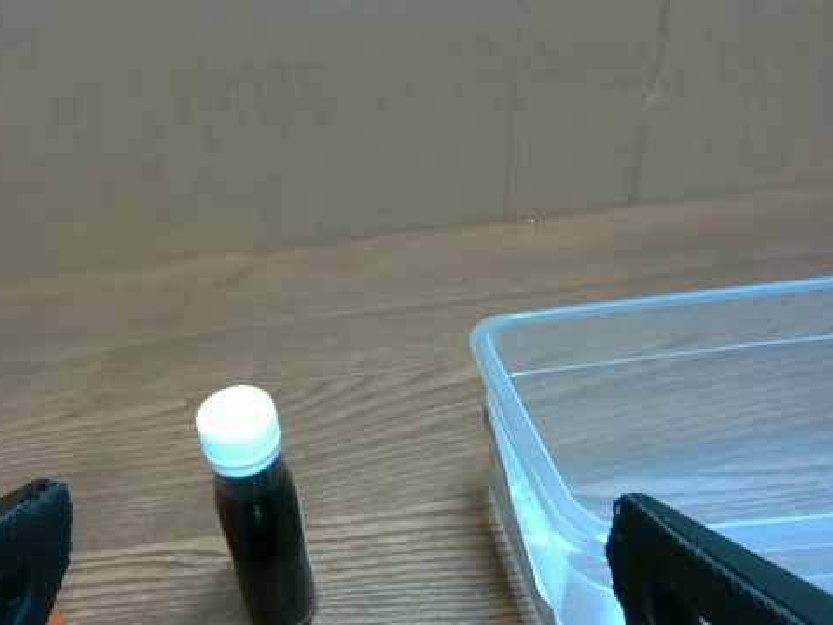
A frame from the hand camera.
State the distance between the gripper fingertips and the container seen at (701, 400). Answer in cm.
~28.0cm
how much to nudge the hand left or right for the dark bottle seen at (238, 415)
Answer in cm.
Left: 3.6cm
Please report the distance between the lens and the dark bottle. Answer in cm.
~20.8cm
